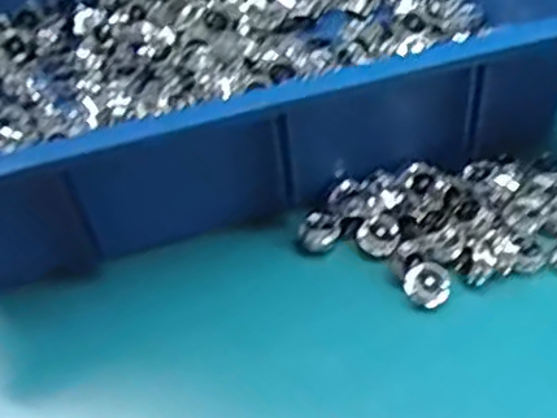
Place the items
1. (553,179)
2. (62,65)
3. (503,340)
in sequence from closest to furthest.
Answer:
(503,340) → (553,179) → (62,65)

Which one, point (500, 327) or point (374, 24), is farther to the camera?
point (374, 24)

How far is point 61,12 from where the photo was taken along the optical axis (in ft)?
2.585

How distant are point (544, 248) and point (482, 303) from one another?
54mm

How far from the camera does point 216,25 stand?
67.8cm

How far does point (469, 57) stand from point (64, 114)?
1.144 feet

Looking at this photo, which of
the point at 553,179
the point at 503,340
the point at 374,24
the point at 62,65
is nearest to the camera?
the point at 503,340

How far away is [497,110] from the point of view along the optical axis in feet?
1.716

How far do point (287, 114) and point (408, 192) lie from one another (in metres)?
0.104

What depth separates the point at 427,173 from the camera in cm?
53.4

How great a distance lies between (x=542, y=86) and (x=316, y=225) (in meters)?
0.175

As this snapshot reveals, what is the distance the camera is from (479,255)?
1.603ft

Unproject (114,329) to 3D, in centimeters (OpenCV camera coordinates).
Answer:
(-11.6, 8.5, 58.5)

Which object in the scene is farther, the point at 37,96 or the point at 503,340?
the point at 37,96

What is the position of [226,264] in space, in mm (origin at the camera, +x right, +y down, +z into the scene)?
(-35, 38, 557)

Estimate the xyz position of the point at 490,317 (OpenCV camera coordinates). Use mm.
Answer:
(128, 65, 487)

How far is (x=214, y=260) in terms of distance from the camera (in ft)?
1.848

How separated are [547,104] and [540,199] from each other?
2.88 inches

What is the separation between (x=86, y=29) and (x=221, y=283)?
324mm

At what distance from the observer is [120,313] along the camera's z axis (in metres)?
0.582

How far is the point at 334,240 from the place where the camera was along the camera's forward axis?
53.2cm

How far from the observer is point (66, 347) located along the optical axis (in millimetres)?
607

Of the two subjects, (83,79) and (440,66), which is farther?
(83,79)
